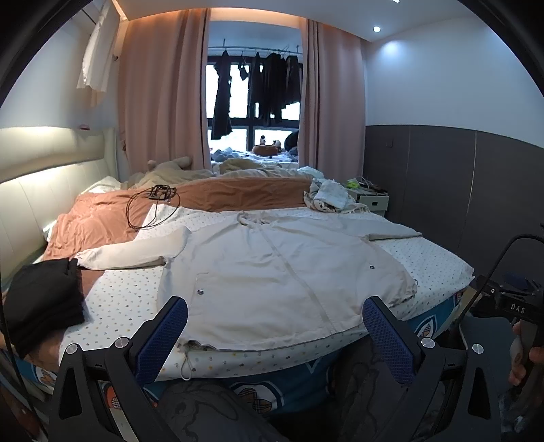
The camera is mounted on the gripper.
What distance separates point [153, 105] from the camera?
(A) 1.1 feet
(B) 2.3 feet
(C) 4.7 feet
C
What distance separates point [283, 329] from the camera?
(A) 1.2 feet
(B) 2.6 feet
A
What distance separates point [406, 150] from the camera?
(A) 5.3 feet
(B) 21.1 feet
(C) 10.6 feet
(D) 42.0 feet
A
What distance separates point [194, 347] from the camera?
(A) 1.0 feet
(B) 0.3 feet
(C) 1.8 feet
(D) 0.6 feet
A
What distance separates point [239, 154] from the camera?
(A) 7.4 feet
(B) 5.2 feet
A
